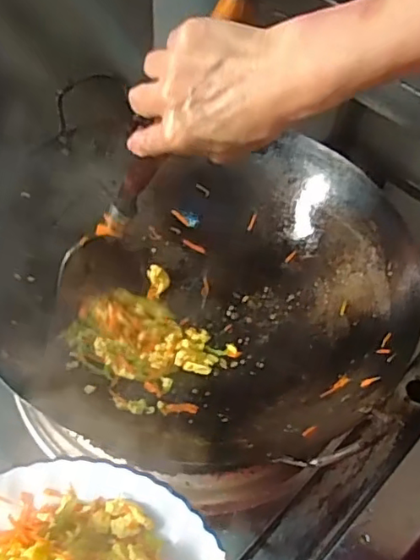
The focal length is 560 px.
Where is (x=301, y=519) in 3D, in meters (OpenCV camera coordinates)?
(0.102, 0.269, 0.589)

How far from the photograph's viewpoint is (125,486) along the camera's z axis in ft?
1.24

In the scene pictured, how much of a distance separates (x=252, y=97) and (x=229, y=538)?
1.376 ft

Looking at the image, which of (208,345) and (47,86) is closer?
(208,345)

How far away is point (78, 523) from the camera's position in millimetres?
346

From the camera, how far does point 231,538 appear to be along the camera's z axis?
555 millimetres

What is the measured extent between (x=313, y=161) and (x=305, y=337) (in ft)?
0.67

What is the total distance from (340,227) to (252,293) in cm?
12.3

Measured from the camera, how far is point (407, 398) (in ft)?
2.25

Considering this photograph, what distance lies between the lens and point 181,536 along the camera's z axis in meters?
0.36

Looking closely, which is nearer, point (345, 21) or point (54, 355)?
point (345, 21)

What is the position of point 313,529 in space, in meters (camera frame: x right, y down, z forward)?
(0.114, 0.278, 0.582)

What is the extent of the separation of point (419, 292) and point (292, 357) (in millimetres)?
147

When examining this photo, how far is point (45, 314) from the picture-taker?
0.58 meters

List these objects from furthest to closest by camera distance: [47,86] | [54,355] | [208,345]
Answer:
[47,86]
[208,345]
[54,355]

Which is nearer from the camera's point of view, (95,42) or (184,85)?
(184,85)

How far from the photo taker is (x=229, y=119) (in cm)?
40.3

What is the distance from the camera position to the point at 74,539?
33.6 centimetres

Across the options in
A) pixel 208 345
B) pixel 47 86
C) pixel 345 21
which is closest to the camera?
pixel 345 21

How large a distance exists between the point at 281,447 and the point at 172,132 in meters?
0.26

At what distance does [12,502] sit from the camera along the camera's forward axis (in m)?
0.37

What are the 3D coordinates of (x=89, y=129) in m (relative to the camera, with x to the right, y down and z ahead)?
(-0.132, -0.157, 0.661)
